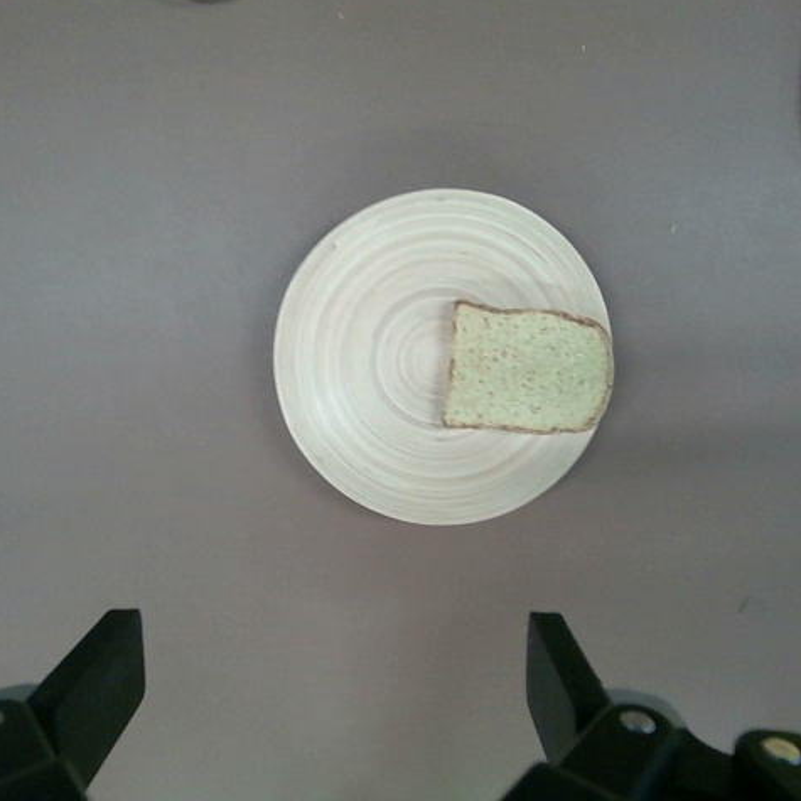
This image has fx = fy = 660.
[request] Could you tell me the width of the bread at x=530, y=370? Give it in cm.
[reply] 14.0 cm or so.
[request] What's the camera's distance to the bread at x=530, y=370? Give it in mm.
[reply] 578 mm.
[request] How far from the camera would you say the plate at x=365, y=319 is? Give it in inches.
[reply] About 23.8 in from the camera.
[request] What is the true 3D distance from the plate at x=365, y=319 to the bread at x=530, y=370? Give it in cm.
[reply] Around 15.6 cm, point to point.
